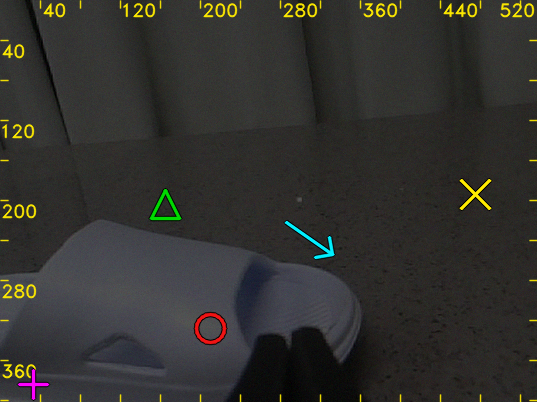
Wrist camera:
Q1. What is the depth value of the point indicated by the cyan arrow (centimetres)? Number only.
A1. 35.5

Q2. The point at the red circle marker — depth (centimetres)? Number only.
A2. 22.6

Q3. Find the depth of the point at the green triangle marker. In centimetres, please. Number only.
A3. 46.9

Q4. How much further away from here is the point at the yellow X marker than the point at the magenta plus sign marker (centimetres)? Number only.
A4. 16.5

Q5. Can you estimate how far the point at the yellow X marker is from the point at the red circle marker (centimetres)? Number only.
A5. 25.1

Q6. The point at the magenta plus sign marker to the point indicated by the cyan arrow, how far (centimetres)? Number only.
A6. 17.4

